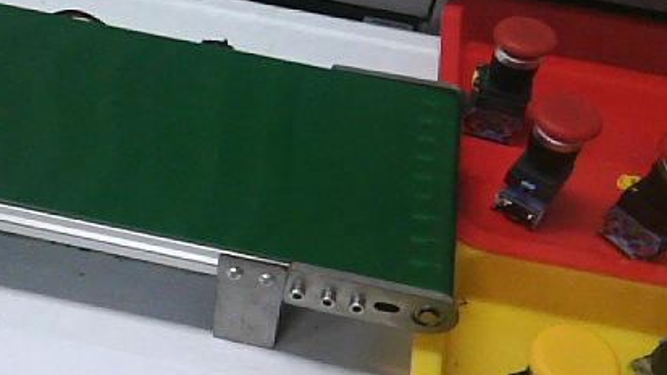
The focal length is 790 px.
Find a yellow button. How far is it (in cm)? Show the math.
Pixel: (575, 370)
Edge pixels: (528, 366), (619, 366)
Size in pixels = 619 - 528 = 91 px
Real size ≈ 3.7 cm
Distance from the camera = focal length × real size / size in pixels = 790 × 3.7 / 91 = 32.1 cm
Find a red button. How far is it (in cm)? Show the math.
Pixel: (522, 36)
Edge pixels: (495, 37), (556, 37)
Size in pixels = 556 - 495 = 61 px
Real size ≈ 3.6 cm
Distance from the camera = focal length × real size / size in pixels = 790 × 3.6 / 61 = 46.6 cm
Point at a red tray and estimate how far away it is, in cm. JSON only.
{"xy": [654, 76], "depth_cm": 59.0}
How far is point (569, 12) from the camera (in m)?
0.572
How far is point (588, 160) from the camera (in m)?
0.527
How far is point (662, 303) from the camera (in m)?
0.428
